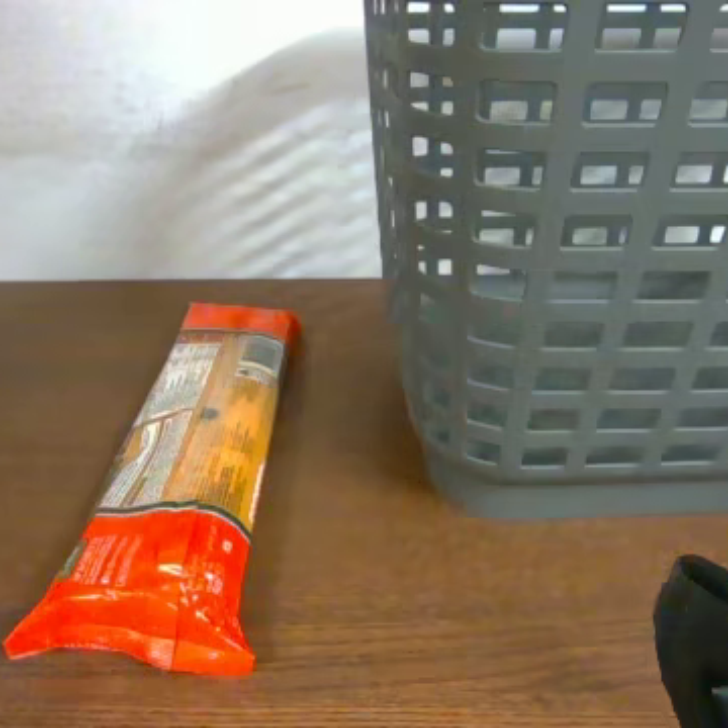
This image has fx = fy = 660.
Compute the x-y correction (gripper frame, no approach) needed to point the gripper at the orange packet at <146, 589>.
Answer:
It's 77 mm left and 125 mm down in the gripper's frame.
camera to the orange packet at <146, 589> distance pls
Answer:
Its depth is about 265 mm.
